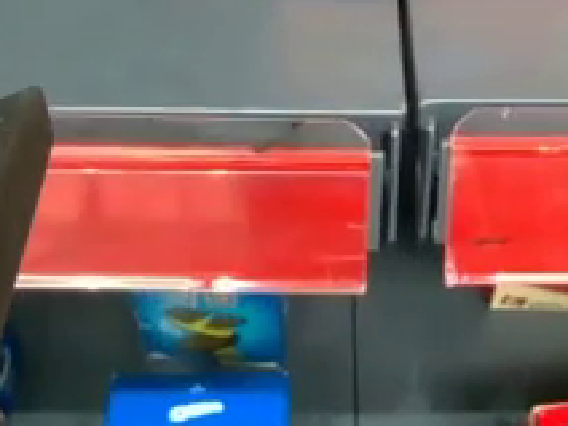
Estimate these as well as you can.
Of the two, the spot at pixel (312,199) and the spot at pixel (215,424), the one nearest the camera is the spot at pixel (312,199).
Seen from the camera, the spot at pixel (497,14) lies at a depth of 0.233 m.
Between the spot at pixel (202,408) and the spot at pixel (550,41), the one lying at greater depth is the spot at pixel (202,408).
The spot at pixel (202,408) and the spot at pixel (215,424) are 0.012 m apart.
